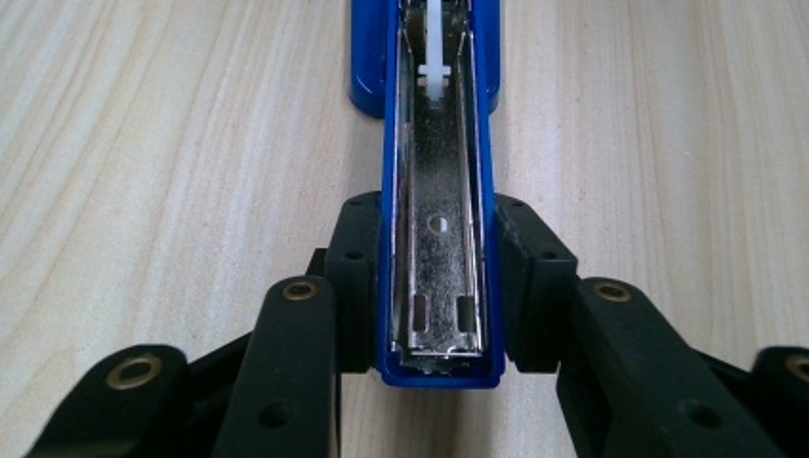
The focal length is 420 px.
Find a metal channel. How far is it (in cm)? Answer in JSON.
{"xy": [439, 329], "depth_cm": 8.3}
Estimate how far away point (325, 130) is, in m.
0.14
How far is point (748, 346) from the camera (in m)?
0.12
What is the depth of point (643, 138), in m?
0.14
